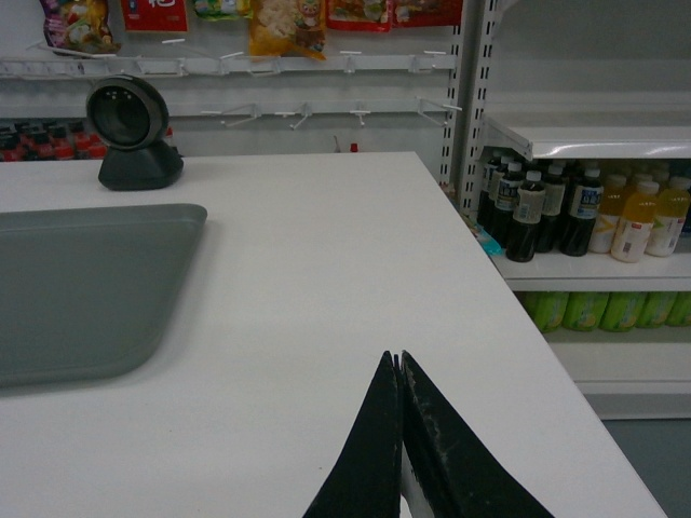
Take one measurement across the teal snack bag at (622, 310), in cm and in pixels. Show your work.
Real size: about 9.4 cm
Edge pixels: (607, 305), (638, 316)
Size in pixels = sqrt((638 - 607)^2 + (316 - 305)^2) = 33 px
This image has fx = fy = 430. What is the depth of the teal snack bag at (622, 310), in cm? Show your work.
Depth = focal length * real size / size in pixels = 430 * 9.4 / 33 = 122.5 cm
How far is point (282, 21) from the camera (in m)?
0.970
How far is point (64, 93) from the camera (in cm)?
109.1
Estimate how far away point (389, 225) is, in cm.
46.7
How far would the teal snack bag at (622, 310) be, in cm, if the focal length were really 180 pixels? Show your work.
Depth = focal length * real size / size in pixels = 180 * 9.4 / 33 = 51.3 cm
